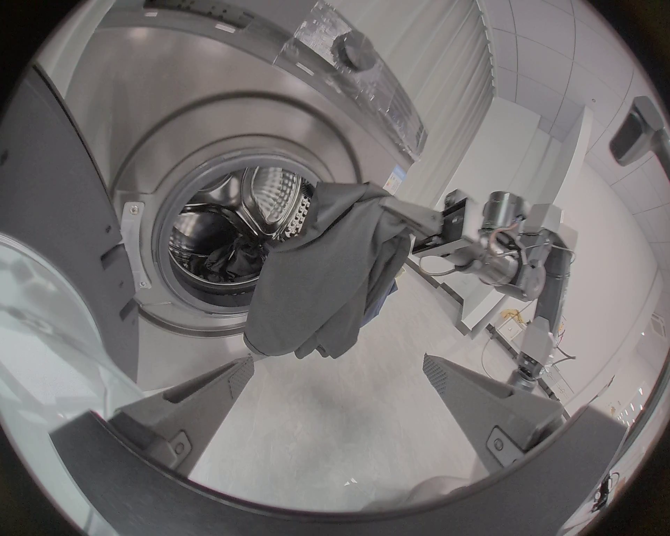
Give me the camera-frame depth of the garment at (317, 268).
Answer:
18.8 cm.
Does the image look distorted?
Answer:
Yes, it has a strong wide-angle, fisheye look with dark corners.
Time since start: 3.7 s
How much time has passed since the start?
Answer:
3.7 s
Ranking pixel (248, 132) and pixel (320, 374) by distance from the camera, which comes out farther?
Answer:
Pixel (320, 374).
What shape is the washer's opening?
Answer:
The washer's opening is round.
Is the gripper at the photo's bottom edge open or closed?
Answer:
Open.
